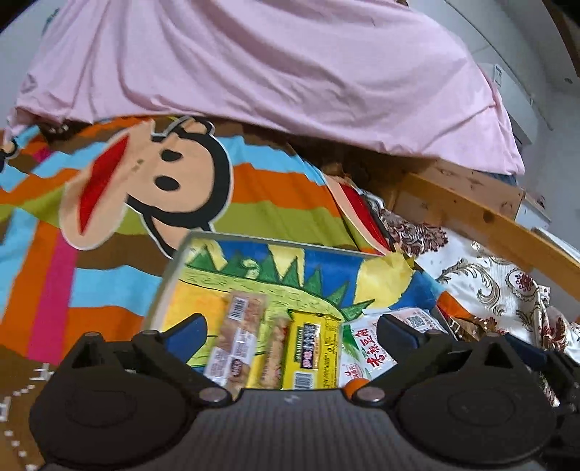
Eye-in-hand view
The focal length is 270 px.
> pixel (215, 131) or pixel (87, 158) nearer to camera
Pixel (87, 158).
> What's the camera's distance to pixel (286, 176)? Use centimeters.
52.7 cm.
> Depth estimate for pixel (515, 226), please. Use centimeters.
39.9 cm.
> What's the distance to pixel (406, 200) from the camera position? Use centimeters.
71.8 cm.
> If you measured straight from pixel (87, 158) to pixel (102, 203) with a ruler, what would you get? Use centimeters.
12.7 cm.
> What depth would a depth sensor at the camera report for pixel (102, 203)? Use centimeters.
33.3 cm.
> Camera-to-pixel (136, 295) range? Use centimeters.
28.1 cm.
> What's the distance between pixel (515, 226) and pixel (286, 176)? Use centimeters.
48.6 cm.
